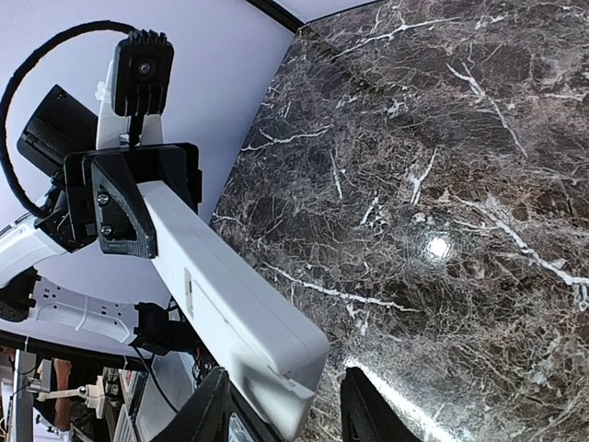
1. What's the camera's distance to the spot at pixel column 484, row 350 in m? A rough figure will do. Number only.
0.22
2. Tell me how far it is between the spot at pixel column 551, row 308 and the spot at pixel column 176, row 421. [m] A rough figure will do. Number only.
0.28
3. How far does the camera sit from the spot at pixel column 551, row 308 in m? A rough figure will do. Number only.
0.19
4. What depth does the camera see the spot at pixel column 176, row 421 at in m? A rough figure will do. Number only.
0.06
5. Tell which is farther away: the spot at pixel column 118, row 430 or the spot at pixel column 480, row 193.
spot at pixel column 118, row 430
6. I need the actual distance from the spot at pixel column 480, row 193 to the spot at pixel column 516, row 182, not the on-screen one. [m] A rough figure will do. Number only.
0.04
